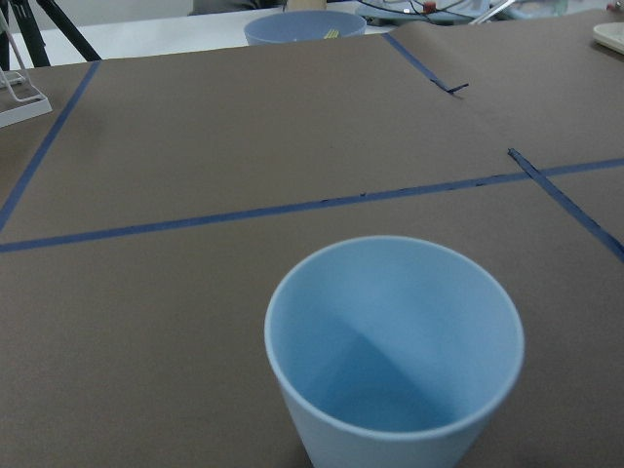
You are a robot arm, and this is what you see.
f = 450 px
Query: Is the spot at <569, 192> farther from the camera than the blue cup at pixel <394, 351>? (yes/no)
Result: Yes.
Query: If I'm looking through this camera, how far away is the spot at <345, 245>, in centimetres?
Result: 16.4 cm.
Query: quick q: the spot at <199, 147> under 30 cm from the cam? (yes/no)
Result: No.
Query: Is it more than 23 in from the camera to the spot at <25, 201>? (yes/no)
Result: No.
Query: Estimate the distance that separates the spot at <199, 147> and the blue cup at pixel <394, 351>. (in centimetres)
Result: 28.6 cm.
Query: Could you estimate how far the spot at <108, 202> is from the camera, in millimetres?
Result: 344 mm.
